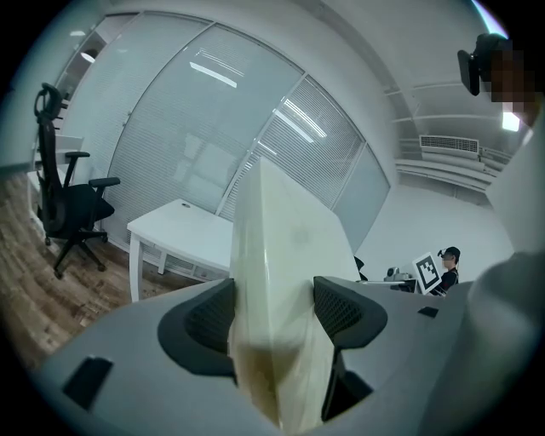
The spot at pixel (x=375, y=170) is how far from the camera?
The depth is 58.4 in.

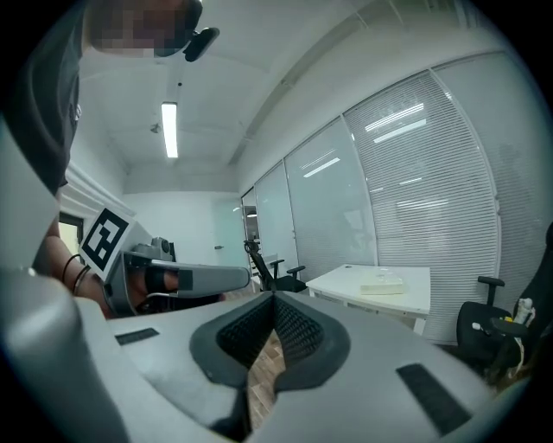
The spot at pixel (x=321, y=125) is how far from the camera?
The depth is 51.0 in.

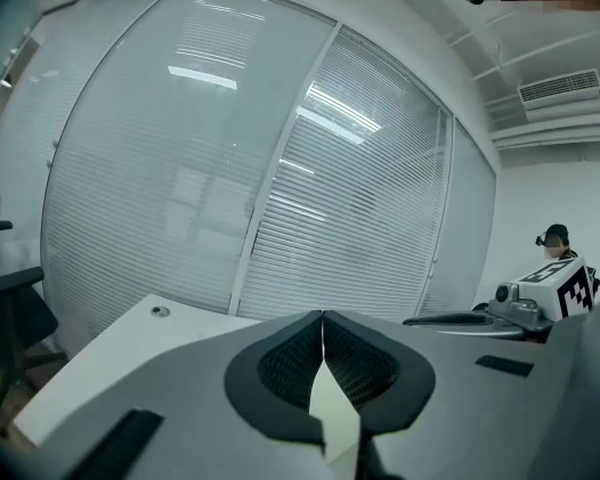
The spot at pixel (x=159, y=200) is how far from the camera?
The depth is 20.4 in.

